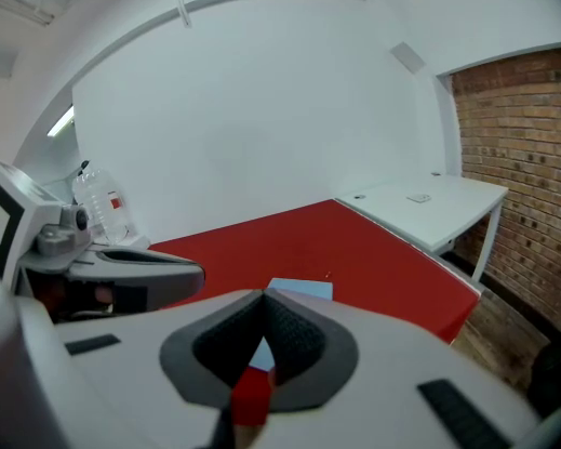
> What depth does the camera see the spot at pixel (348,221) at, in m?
I'd estimate 0.654 m.
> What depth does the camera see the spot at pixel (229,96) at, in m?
The depth is 0.663 m.
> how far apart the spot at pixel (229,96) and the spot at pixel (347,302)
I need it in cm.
96.8 cm or so.
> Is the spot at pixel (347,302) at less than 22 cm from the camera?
No.
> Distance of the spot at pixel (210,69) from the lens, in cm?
Estimated at 58.9 cm.
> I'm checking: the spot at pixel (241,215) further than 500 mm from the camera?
Yes.
